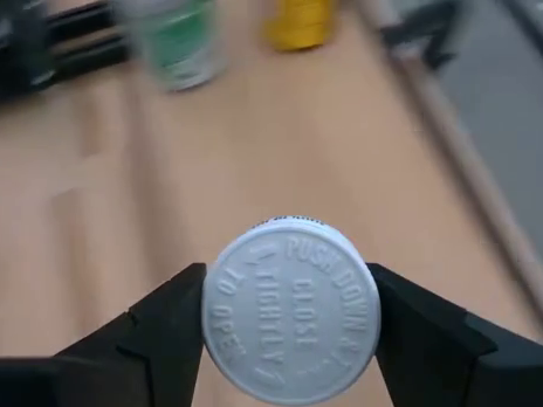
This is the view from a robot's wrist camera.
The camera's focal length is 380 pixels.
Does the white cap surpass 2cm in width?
yes

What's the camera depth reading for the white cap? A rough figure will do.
9cm

